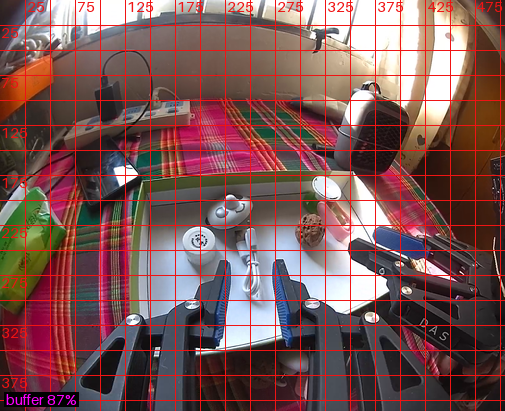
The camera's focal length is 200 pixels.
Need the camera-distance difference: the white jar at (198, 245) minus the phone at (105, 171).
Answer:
-2.1 in.
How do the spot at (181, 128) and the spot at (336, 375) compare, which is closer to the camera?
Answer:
The spot at (336, 375).
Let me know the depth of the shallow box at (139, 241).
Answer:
5.4 in.
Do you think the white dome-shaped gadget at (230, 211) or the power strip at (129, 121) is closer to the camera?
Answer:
The white dome-shaped gadget.
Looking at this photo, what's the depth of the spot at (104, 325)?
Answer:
4.1 in.
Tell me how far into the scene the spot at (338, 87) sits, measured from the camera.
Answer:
19.8 in.
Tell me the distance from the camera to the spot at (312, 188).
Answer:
9.1 in.
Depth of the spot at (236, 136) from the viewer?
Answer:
12.1 in.
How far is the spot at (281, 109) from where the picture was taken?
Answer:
16.8 in.
